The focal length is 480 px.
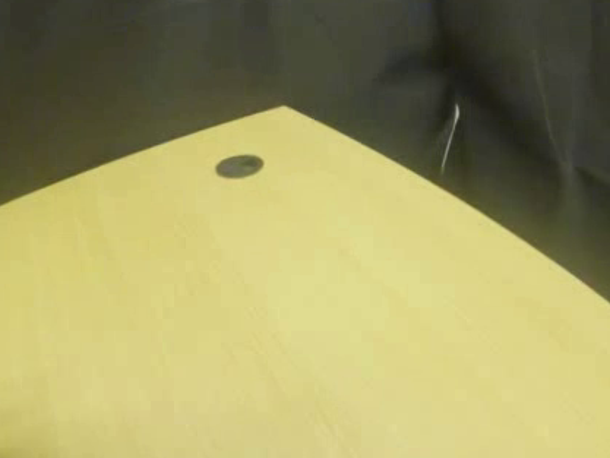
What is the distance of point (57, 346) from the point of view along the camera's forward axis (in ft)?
1.044

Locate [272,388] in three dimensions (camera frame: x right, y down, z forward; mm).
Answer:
(-17, 110, 283)

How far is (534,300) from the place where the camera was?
334 millimetres

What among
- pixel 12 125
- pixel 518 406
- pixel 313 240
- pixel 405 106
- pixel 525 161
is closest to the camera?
pixel 518 406

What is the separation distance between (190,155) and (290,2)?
0.903ft

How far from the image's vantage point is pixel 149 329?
1.090 feet

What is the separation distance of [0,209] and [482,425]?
60.3 centimetres

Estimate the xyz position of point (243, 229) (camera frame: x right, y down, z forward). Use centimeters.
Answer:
(-5.5, -0.1, 43.6)

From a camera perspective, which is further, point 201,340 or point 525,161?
point 525,161

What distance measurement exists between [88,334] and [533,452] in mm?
323

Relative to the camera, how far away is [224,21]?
0.571 m

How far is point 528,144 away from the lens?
0.588 meters

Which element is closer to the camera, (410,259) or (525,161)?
(410,259)

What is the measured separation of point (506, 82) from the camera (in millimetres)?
573

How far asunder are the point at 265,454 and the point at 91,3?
0.557 meters

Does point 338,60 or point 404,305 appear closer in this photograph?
point 404,305

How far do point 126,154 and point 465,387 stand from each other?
519mm

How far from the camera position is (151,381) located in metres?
0.290

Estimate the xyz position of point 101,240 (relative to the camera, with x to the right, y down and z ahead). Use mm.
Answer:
(-196, 8, 442)

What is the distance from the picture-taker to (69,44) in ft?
1.616

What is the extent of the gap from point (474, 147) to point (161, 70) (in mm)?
456

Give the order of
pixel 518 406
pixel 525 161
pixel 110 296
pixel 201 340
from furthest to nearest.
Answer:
pixel 525 161, pixel 110 296, pixel 201 340, pixel 518 406

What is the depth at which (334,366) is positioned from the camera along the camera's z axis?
11.59 inches
